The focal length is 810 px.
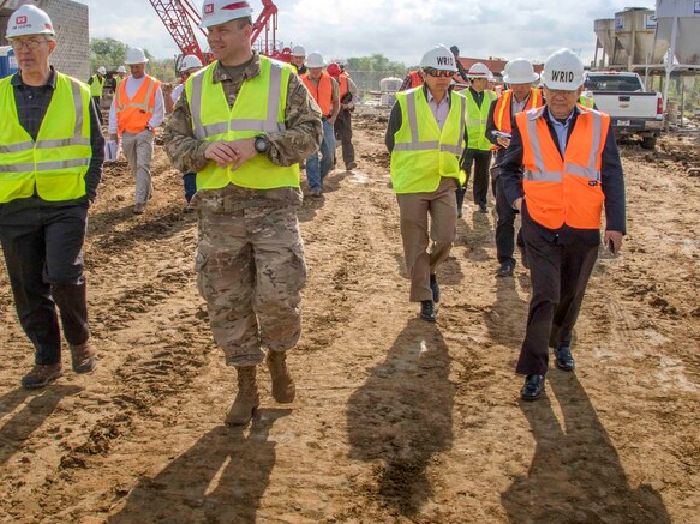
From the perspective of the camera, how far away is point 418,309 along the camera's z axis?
20.8 ft

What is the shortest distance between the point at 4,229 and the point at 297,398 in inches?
75.0

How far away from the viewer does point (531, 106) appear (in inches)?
304

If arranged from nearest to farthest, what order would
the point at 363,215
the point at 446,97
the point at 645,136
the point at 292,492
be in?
1. the point at 292,492
2. the point at 446,97
3. the point at 363,215
4. the point at 645,136

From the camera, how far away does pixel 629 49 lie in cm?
2726

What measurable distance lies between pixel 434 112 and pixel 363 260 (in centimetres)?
221

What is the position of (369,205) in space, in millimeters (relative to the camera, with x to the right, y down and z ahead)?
(257, -757, 10893)

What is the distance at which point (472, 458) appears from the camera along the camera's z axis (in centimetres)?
391

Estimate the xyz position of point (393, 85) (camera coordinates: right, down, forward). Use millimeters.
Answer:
(2515, -10281, 47225)

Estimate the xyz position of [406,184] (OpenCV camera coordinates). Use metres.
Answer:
(0.41, -0.57, 5.98)

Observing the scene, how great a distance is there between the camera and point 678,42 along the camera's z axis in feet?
84.1

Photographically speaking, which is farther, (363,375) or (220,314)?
(363,375)

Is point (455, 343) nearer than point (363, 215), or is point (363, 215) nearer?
point (455, 343)

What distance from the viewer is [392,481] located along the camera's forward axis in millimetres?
3649

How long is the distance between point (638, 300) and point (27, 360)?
468 cm

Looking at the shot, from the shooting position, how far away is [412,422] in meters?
4.29

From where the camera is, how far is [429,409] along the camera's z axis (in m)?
4.47

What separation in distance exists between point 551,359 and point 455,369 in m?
0.70

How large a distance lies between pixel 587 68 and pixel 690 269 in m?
19.8

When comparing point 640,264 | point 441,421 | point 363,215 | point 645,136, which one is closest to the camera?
point 441,421

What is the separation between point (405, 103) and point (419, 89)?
18 cm

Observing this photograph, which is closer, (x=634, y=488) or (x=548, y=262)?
(x=634, y=488)

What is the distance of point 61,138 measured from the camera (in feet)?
15.1
